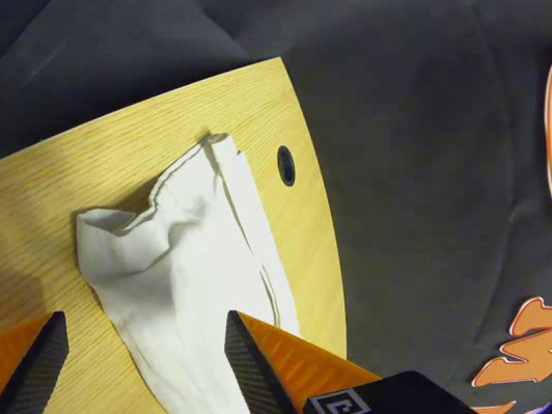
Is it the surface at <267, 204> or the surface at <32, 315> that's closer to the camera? surface at <32, 315>
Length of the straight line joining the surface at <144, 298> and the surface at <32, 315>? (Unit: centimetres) 6.8
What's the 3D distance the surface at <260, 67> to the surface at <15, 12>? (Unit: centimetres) 36.1
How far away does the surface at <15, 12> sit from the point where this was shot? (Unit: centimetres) 26.3
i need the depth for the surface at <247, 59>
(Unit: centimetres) 50.8
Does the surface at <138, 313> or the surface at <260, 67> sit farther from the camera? surface at <260, 67>
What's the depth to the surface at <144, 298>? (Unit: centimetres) 18.0
